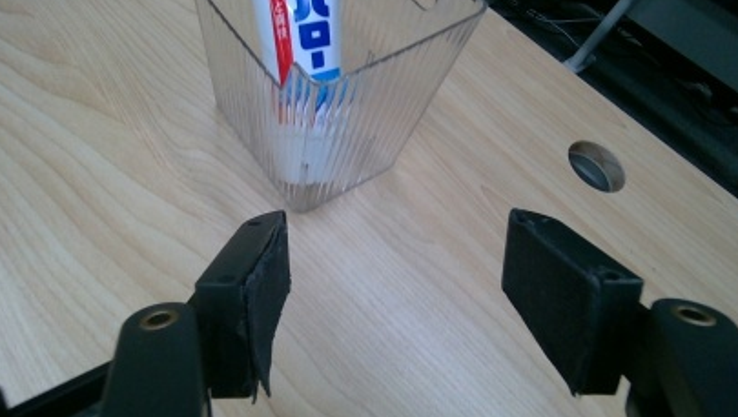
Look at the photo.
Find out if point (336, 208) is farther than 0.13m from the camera yep
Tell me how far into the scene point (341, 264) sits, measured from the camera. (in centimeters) ~22.2cm
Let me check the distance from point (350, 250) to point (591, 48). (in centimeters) ~168.3cm
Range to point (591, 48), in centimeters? ~152.4cm
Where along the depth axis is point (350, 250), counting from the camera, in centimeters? ~22.8cm
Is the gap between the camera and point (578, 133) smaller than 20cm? nope
